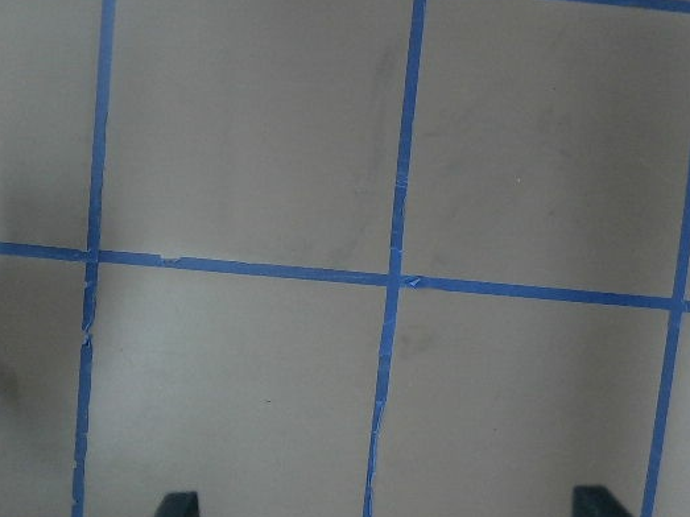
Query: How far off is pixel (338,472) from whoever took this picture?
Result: About 506 millimetres
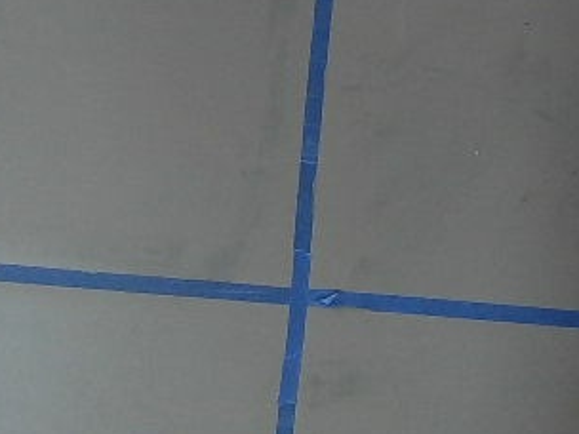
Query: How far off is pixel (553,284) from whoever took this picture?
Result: About 519 millimetres
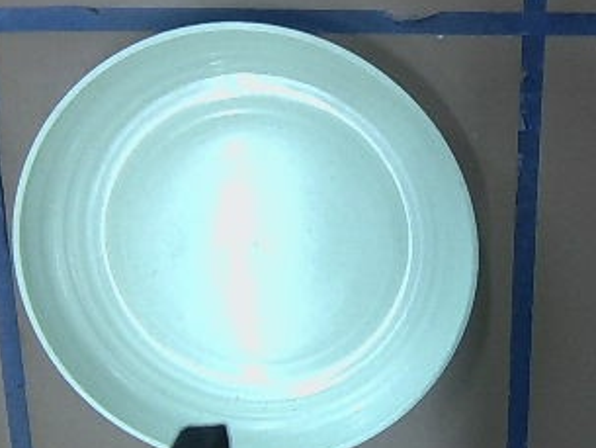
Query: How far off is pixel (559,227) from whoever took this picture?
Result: About 405 millimetres
